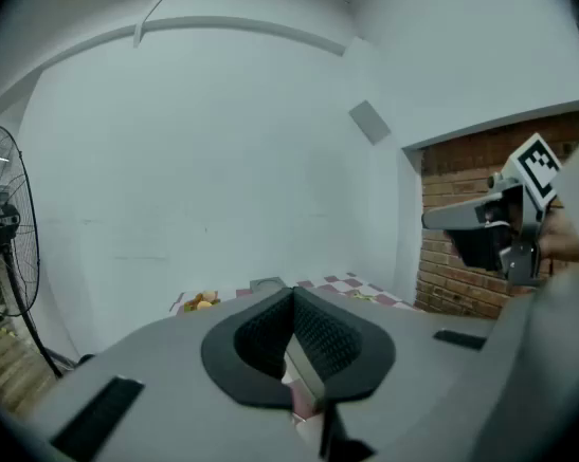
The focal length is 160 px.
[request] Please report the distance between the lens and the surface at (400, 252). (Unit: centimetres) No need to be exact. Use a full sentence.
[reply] The camera sees the surface at (400, 252) at a depth of 72 cm.
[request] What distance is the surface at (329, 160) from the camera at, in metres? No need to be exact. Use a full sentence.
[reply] The camera is separated from the surface at (329, 160) by 0.69 m.
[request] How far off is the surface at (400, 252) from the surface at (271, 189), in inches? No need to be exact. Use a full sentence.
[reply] In the real scene, the surface at (271, 189) and the surface at (400, 252) are separated by 28 in, point to point.
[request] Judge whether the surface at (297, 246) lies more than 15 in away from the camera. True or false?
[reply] True.
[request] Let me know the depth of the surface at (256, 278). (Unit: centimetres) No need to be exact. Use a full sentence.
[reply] Along the camera's viewing axis, the surface at (256, 278) is 64 cm out.
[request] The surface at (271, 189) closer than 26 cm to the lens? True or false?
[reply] False.
